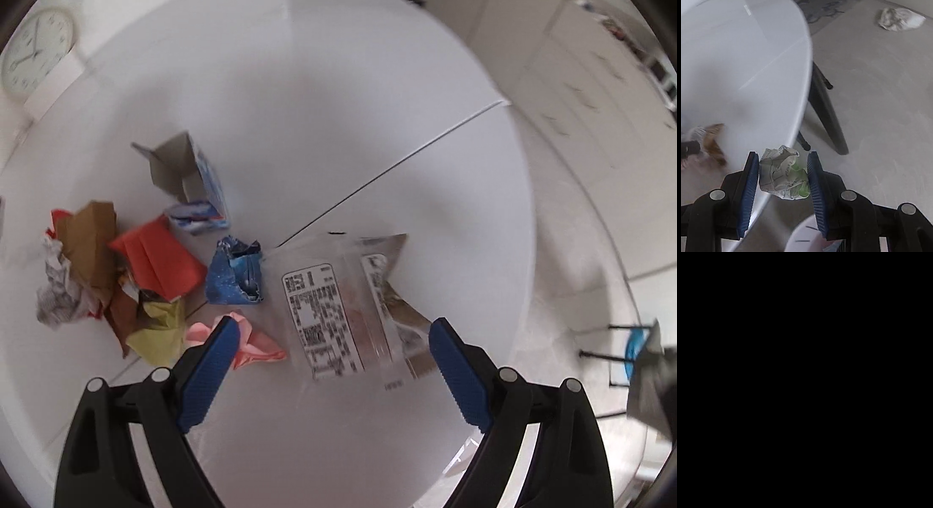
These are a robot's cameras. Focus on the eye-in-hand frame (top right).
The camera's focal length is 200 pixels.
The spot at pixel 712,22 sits 55.6 centimeters from the camera.
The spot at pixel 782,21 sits 42.9 centimeters from the camera.
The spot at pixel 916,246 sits 5.5 centimeters from the camera.
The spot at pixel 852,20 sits 150.6 centimeters from the camera.
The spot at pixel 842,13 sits 158.5 centimeters from the camera.
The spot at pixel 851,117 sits 109.9 centimeters from the camera.
